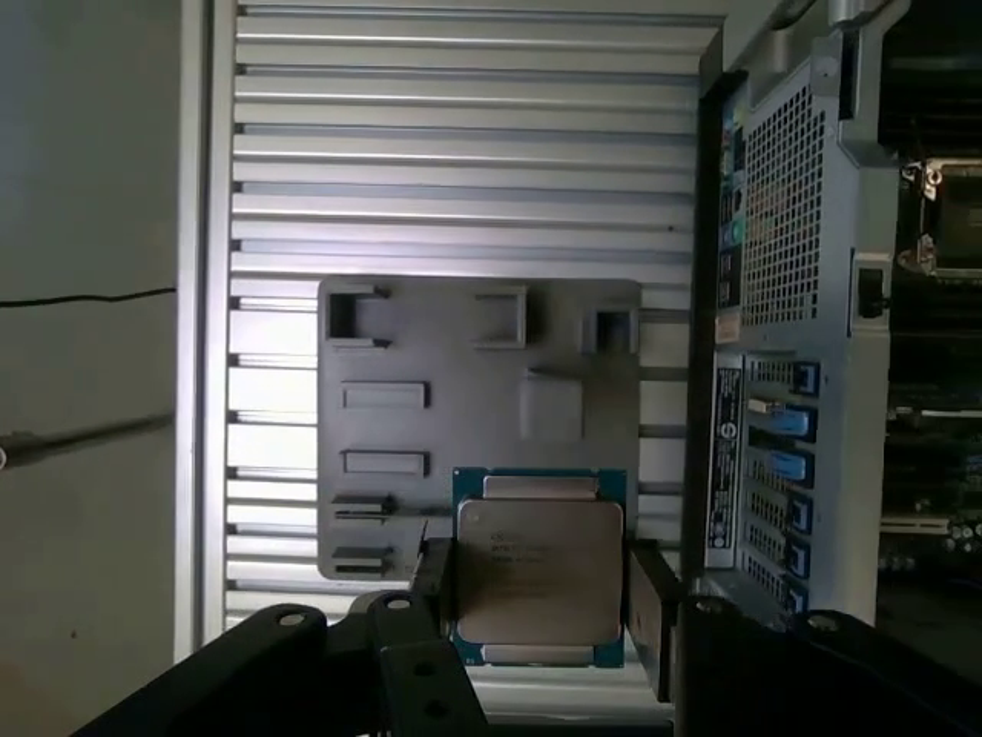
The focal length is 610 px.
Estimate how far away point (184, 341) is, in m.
0.418
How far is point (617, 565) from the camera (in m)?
0.156
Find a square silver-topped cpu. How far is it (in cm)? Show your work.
Location: (540, 561)
Edges: (540, 499), (540, 645)
Span in pixels = 645 - 499 = 146 px
Real span ≈ 3.8 cm
Distance = focal length × real span / span in pixels = 610 × 3.8 / 146 = 15.9 cm
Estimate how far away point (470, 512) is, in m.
0.158
